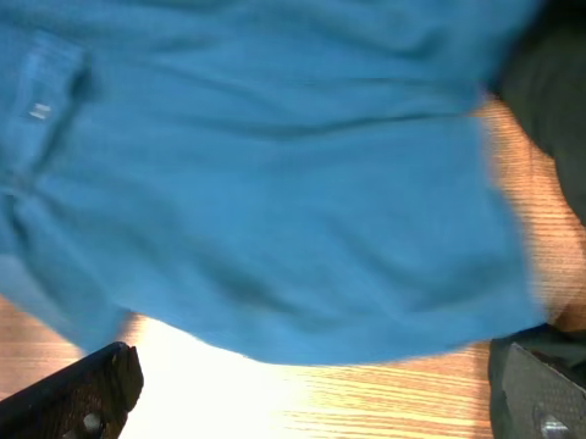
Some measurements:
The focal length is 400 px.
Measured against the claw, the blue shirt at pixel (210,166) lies left.
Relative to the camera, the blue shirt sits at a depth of thirty-one centimetres.
